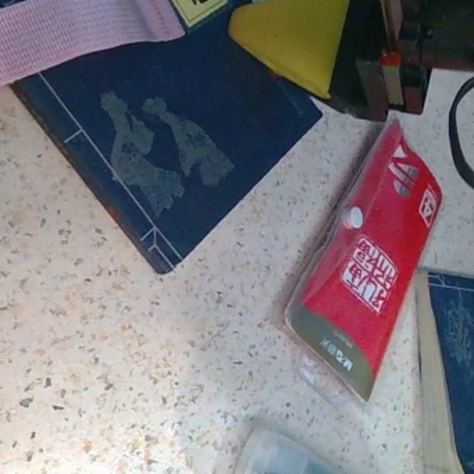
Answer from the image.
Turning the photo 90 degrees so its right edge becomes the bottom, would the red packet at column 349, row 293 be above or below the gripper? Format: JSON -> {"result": "below"}
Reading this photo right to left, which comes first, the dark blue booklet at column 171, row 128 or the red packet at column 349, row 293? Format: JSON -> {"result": "the red packet"}
